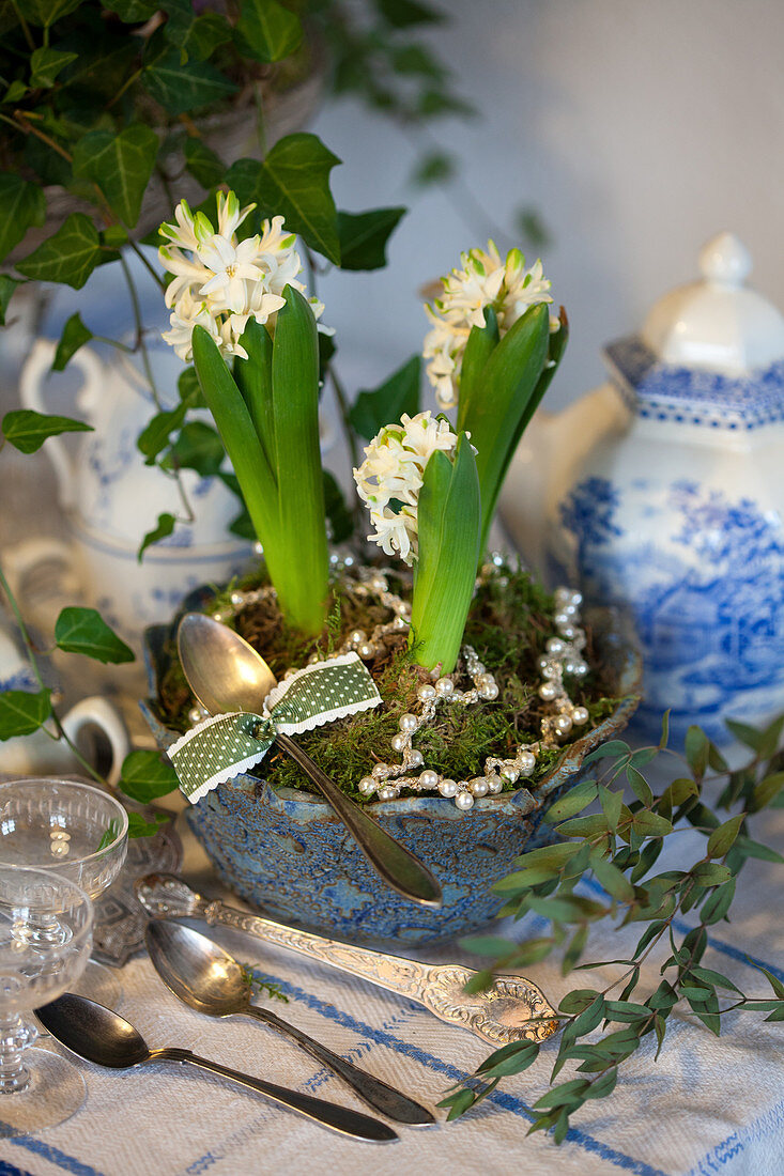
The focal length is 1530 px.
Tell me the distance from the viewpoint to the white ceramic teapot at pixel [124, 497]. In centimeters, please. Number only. 73
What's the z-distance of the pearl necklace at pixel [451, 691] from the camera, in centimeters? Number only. 57
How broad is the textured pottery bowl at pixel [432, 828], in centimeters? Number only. 16
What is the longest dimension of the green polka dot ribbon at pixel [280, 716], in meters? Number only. 0.08
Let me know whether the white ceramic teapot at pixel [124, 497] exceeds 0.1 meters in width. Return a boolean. true
